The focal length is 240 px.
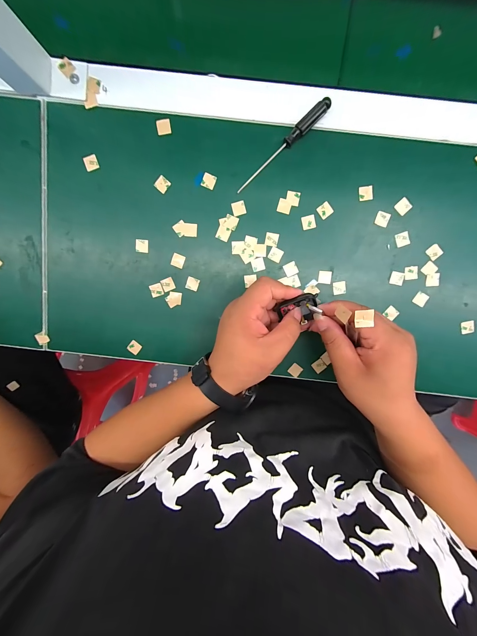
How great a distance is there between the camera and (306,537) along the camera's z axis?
6.92 inches

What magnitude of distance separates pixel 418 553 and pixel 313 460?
0.324 ft

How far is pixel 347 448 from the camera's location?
28.6 cm

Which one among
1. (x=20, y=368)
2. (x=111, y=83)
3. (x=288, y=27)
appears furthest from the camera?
(x=288, y=27)

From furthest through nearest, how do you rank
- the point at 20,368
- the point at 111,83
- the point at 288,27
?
the point at 288,27
the point at 20,368
the point at 111,83

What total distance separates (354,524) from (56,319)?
0.393 m

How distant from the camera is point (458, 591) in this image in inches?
6.52

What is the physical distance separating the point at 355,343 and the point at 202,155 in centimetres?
27.1

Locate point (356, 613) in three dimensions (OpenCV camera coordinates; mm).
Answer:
(70, 176, 143)

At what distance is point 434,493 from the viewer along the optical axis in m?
0.236

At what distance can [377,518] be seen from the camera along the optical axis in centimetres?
20.3

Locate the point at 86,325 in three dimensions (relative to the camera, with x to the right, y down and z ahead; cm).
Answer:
(-19.9, 1.0, 31.5)

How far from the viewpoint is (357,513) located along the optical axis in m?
0.208

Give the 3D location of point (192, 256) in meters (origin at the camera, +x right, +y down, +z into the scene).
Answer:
(-0.057, -0.077, 0.301)

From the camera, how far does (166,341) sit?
31.5 cm

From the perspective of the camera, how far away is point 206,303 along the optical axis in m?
0.307

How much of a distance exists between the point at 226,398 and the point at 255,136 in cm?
30.1

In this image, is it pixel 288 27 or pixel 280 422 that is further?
pixel 288 27

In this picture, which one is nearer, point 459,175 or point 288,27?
point 459,175

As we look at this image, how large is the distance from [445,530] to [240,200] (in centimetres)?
38.0

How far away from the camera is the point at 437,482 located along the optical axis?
0.240 metres

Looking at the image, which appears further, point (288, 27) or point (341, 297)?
point (288, 27)
